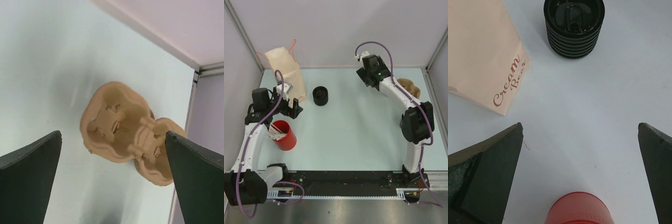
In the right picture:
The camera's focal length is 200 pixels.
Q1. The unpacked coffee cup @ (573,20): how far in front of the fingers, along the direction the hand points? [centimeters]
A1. Approximately 21.2 cm

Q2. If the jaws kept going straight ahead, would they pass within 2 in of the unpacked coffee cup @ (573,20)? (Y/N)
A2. Y

